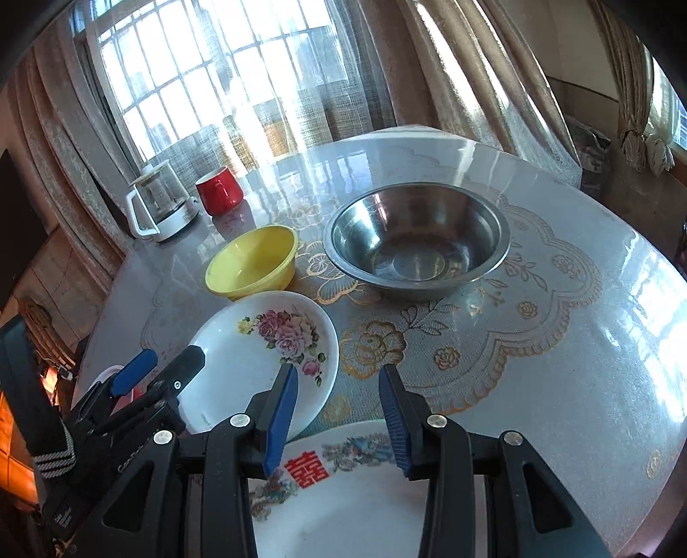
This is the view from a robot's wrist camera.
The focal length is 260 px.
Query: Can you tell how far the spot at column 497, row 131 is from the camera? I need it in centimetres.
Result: 67.7 centimetres
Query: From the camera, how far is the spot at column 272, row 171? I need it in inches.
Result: 24.3 inches
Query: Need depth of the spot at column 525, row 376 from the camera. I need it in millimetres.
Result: 157 millimetres
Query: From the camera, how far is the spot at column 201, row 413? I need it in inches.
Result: 7.2 inches
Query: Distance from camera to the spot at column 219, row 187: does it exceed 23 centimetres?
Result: yep
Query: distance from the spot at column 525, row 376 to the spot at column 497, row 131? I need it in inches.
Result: 37.6 inches
